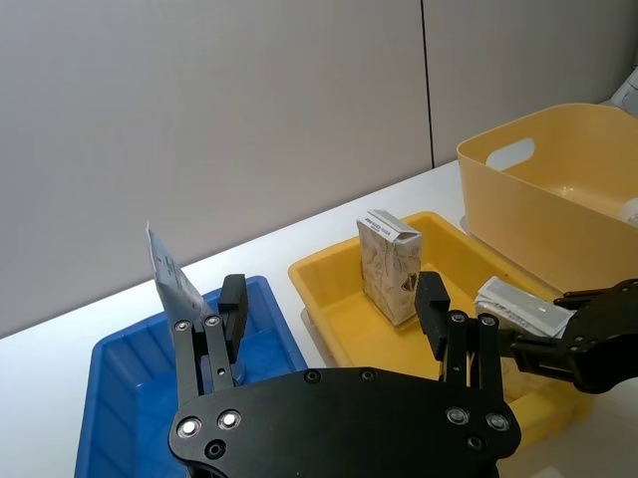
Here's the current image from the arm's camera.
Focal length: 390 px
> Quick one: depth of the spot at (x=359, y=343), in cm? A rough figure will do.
40 centimetres.
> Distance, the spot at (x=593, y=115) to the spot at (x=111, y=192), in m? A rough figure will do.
0.62 metres.
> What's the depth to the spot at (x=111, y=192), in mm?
496 millimetres.
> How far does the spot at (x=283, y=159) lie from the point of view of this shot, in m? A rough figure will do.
0.59 metres.
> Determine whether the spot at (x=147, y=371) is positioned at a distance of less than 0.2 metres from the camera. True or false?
False.
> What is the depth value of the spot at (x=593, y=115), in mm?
487 millimetres.
